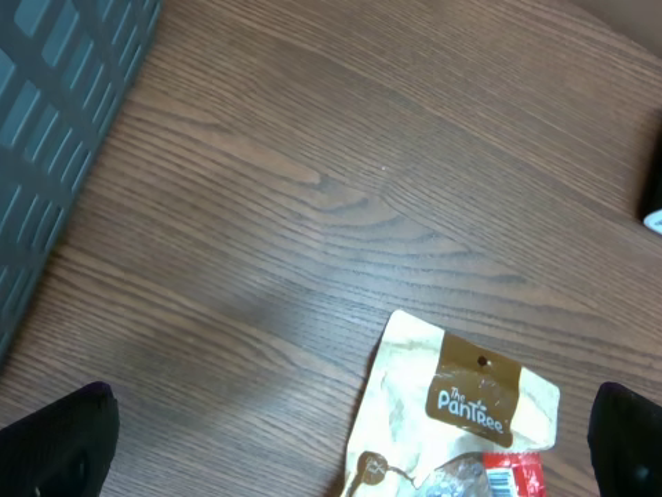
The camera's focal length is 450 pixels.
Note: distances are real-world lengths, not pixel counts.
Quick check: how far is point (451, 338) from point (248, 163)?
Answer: 7.9 inches
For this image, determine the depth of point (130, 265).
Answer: 12.1 inches
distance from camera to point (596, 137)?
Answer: 15.3 inches
